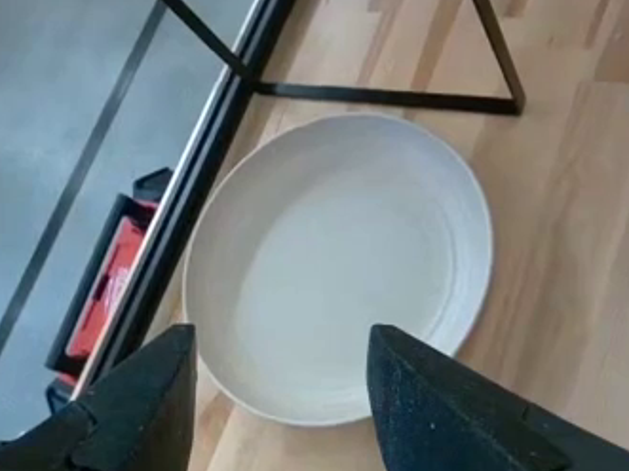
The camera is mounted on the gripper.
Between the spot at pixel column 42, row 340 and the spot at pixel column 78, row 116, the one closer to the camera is the spot at pixel column 42, row 340.
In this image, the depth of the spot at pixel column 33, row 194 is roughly 6.7 feet.
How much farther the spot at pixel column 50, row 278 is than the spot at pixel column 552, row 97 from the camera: 4.8 feet.
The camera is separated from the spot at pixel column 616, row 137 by 1.2 feet.
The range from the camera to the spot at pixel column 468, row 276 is 1.1 feet.
